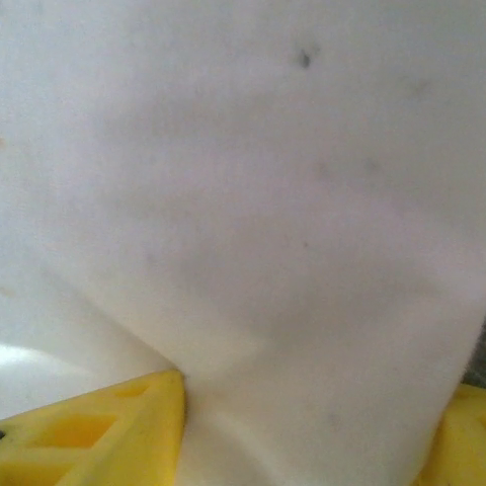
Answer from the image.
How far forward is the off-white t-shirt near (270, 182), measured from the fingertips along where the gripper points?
Only counting the approach direction, the off-white t-shirt near (270, 182) is forward of the fingertip plane by 0.8 cm.

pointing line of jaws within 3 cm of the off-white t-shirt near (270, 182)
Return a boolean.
False

